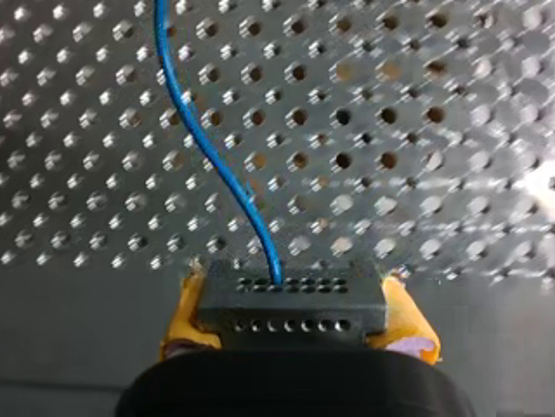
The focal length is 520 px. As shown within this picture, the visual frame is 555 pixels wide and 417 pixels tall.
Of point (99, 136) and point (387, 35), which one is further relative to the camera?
point (99, 136)

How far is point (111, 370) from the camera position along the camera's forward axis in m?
0.268

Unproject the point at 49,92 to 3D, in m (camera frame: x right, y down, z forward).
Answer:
(-0.109, -0.055, 0.255)

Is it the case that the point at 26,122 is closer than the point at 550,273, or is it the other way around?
the point at 550,273

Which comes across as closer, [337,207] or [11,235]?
[337,207]

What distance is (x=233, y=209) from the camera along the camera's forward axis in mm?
248

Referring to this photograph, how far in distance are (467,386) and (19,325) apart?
0.226m

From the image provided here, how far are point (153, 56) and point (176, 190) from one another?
0.062 m

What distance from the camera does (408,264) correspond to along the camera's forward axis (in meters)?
0.237

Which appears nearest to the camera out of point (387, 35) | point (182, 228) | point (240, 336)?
point (240, 336)

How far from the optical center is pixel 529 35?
0.717 ft

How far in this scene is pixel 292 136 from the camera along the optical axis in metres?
0.239

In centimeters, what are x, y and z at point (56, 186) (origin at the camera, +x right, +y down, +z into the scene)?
(-10.9, -1.1, 26.0)

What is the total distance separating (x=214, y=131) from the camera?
0.245m

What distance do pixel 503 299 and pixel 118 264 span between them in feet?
0.602

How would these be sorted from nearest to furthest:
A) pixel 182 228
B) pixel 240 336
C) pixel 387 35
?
pixel 240 336
pixel 387 35
pixel 182 228

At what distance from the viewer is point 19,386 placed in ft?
0.913

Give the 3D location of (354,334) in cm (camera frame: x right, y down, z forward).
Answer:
(1.7, 2.7, 11.2)

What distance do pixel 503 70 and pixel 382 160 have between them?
0.062 metres

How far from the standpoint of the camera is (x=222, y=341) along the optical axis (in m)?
0.115

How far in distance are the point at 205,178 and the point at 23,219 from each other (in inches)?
3.84

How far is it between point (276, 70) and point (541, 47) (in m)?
0.112

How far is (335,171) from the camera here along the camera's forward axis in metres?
0.238
